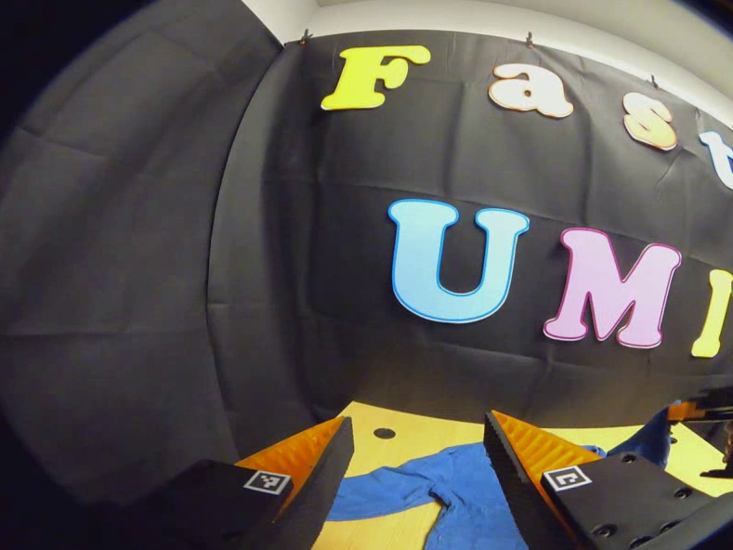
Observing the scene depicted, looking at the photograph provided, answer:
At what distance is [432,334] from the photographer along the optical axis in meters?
0.673

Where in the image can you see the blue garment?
[471, 523]

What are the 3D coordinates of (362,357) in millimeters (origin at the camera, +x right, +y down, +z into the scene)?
(-14, 238, 737)

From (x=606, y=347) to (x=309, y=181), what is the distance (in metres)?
0.886

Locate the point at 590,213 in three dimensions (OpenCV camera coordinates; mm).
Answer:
(500, -173, 523)

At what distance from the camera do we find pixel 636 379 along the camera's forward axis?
1.673 ft

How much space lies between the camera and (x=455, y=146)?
1.931ft

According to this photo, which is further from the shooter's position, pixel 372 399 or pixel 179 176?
pixel 372 399

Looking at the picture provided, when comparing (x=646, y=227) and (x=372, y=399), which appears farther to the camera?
(x=372, y=399)

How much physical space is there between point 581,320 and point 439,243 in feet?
1.317

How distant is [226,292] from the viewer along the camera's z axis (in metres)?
0.681

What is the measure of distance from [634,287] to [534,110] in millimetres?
556

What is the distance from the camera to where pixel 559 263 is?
1.851 ft

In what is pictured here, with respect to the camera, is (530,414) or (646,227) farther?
(530,414)

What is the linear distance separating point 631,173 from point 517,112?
1.098ft

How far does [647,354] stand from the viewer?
497mm

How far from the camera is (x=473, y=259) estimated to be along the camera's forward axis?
0.616 meters

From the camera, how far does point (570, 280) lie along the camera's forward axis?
0.555 meters
